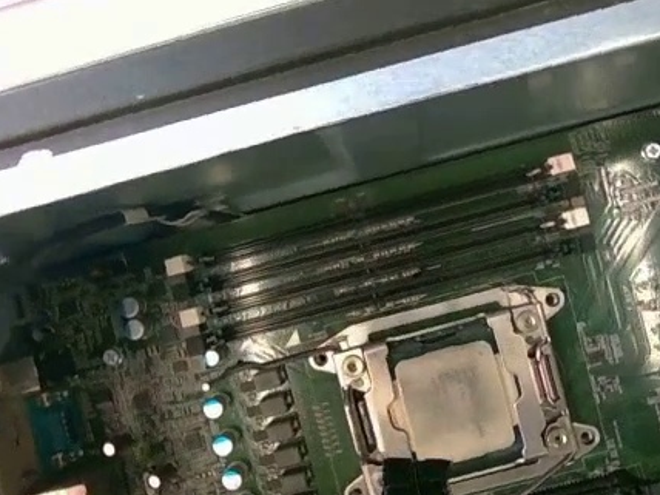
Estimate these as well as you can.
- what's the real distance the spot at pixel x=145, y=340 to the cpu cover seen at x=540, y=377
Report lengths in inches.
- 6.2 in
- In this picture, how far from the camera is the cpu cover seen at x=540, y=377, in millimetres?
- 228 mm
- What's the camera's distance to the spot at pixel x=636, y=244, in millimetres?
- 230 mm
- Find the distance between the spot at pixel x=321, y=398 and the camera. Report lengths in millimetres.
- 244 mm
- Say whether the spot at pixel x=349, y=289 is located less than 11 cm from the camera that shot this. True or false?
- false
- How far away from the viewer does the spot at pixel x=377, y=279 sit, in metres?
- 0.241 m
